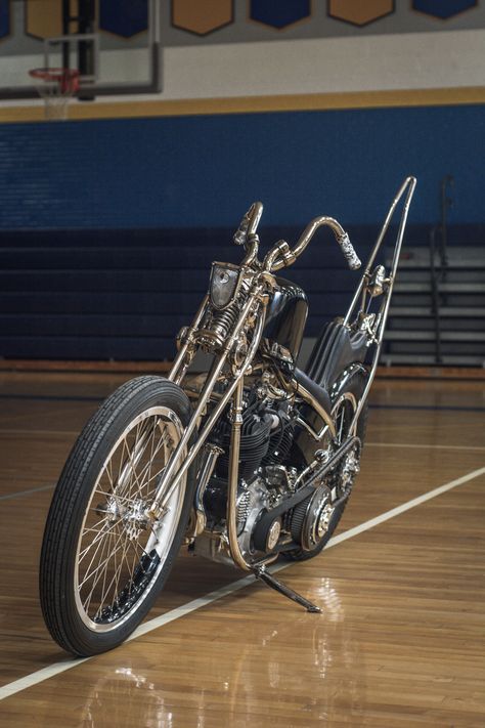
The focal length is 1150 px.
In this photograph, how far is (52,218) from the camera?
46.8ft

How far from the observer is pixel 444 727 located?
6.98ft

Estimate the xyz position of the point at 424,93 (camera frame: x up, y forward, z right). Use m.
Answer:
(3.09, 13.12, 2.07)

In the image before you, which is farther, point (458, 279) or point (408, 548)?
point (458, 279)

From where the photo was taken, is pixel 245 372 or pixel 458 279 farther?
pixel 458 279

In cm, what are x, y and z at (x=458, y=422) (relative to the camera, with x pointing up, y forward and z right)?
(-40, 793, 149)

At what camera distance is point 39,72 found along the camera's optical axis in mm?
12961

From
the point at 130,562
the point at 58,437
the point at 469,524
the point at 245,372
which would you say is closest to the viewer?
the point at 245,372

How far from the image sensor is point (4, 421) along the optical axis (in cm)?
774

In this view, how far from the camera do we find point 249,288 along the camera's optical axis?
9.37 ft

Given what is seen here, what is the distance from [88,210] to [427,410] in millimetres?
6721

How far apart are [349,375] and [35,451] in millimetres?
2968

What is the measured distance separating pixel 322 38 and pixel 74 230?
12.2ft

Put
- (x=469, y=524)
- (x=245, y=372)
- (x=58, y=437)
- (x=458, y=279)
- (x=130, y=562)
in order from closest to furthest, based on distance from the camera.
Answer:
(x=245, y=372), (x=130, y=562), (x=469, y=524), (x=58, y=437), (x=458, y=279)

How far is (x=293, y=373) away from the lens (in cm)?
315

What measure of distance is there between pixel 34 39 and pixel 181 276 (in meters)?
3.29

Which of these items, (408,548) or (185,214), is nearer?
(408,548)

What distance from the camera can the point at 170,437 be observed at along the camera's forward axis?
2781 mm

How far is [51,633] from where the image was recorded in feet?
7.98

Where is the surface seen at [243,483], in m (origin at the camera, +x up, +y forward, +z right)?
(-0.32, 3.04, 0.00)

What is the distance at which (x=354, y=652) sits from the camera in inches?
103

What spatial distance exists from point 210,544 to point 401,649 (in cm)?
58

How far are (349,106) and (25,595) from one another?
36.1ft
